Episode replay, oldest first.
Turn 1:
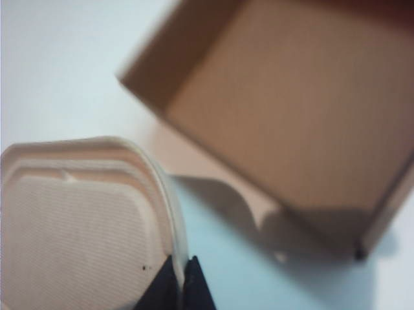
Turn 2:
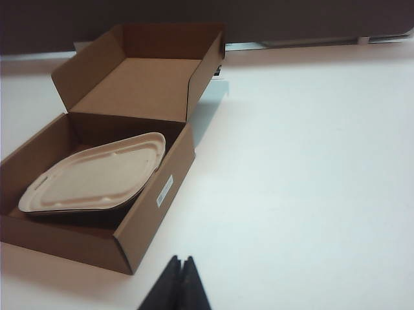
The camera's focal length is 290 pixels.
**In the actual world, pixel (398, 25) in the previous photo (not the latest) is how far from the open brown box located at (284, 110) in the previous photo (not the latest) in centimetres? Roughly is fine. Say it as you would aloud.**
eleven centimetres

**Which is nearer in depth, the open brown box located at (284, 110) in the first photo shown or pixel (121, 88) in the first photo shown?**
the open brown box located at (284, 110) in the first photo shown

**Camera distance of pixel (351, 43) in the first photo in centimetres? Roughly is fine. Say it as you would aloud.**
twenty-four centimetres

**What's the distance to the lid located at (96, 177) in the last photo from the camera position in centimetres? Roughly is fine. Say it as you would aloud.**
thirty-seven centimetres

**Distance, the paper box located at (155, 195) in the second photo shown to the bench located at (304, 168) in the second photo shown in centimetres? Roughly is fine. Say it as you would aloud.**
twenty centimetres

